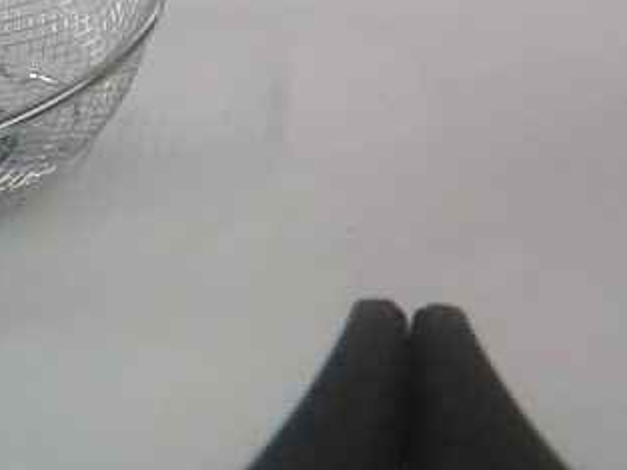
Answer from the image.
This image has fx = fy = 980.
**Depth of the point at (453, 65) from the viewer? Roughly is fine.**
456 millimeters

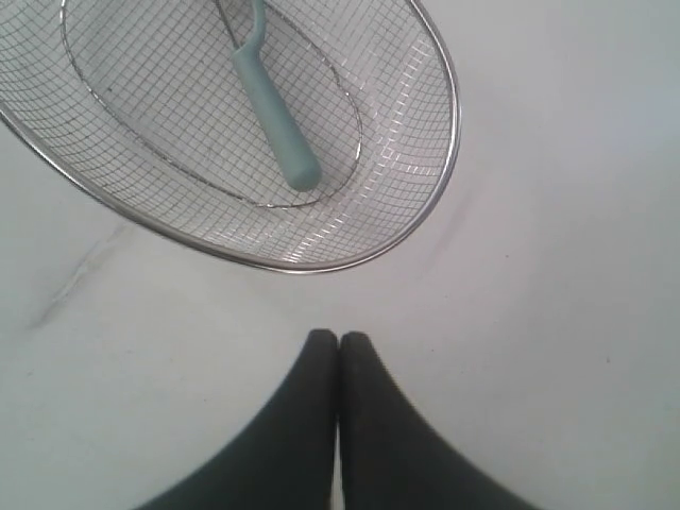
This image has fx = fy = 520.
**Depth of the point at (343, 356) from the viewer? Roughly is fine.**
101 millimeters

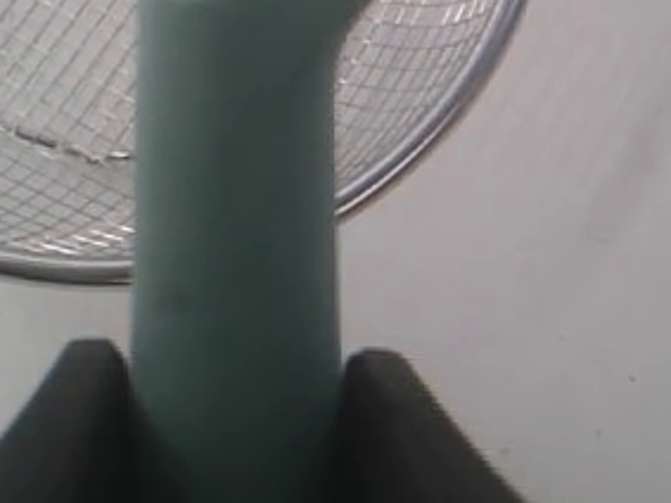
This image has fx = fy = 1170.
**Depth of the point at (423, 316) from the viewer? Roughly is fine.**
305 millimeters

